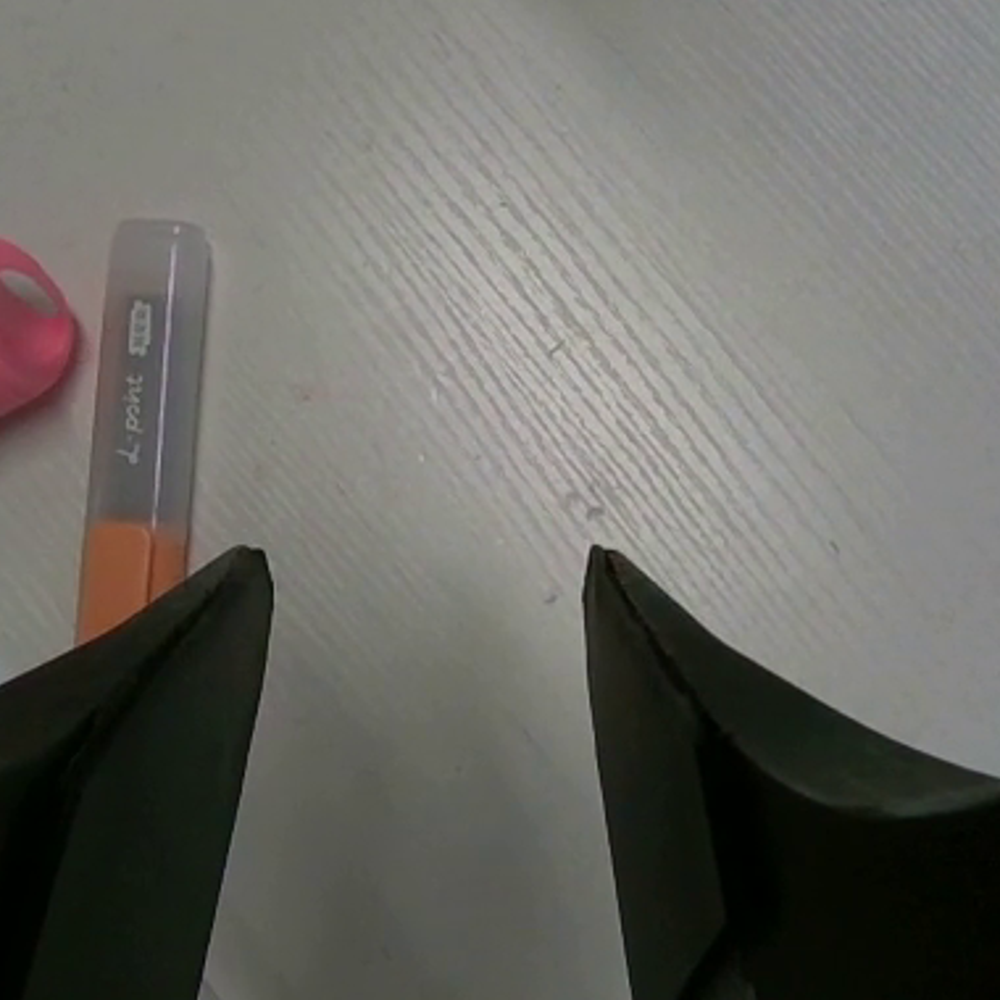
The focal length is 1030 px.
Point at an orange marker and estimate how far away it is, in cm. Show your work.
Location: (161, 259)
Edge pixels: (95, 429), (192, 437)
Size in the image = sqrt((192 - 95)^2 + (437 - 429)^2) = 97 px
Real size: about 2.2 cm
Depth = focal length * real size / size in the image = 1030 * 2.2 / 97 = 23.4 cm
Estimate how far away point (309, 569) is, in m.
0.247
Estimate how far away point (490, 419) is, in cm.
24.9
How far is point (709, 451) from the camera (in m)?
0.247
